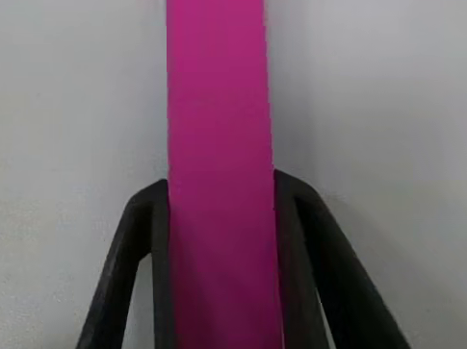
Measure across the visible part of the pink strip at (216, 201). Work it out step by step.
Real size ~ 2.0 cm
Edge pixels: (168, 203), (274, 199)
Size in pixels = sqrt((274 - 168)**2 + (203 - 199)**2) = 106 px
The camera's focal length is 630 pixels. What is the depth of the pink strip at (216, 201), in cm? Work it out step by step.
Distance = focal length * real size / size in pixels = 630 * 2.0 / 106 = 11.9 cm
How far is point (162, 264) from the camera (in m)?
0.108
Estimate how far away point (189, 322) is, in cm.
11.2
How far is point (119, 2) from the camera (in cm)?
14.0
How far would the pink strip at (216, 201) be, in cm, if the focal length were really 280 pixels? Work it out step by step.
Distance = focal length * real size / size in pixels = 280 * 2.0 / 106 = 5.3 cm
